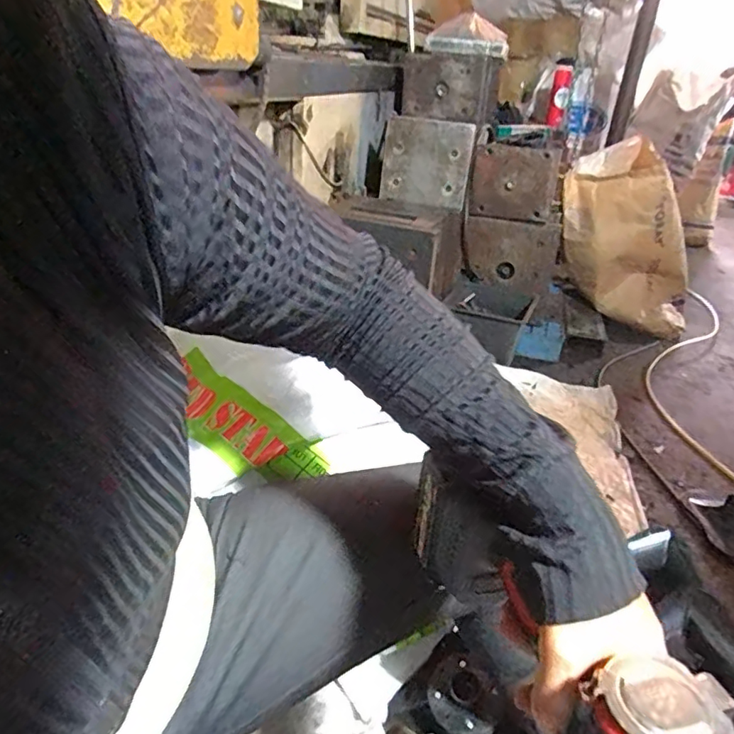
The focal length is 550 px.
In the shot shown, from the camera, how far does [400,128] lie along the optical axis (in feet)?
5.293

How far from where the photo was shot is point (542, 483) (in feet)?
1.006

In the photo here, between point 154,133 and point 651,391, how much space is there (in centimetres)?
165.7

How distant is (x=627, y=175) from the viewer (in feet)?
5.618

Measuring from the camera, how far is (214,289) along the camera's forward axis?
0.277 m

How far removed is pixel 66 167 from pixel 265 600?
38.3cm

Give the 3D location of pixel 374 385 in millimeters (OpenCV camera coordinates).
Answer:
(5, 12, 372)

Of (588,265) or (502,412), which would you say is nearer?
(502,412)

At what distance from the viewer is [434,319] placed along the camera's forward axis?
1.221 ft

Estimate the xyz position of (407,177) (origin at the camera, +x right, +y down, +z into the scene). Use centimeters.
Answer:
(11.9, -56.5, 162.3)

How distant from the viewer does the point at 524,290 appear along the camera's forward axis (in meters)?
1.751

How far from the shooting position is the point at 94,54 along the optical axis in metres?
0.187

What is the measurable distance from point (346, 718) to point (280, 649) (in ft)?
1.233

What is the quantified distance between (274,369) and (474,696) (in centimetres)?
48.8

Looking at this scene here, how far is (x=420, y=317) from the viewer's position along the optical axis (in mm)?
370

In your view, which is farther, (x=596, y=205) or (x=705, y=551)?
(x=596, y=205)

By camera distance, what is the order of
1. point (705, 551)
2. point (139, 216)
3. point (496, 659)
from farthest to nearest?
point (705, 551), point (496, 659), point (139, 216)

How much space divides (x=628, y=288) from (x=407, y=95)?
1.049 meters

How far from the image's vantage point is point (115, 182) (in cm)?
20.3

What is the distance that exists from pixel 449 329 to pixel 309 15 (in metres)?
1.747

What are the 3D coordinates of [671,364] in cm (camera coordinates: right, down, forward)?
(99.5, -0.8, 178.5)

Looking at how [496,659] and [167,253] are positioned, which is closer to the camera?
[167,253]

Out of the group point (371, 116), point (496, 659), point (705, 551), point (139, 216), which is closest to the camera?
point (139, 216)
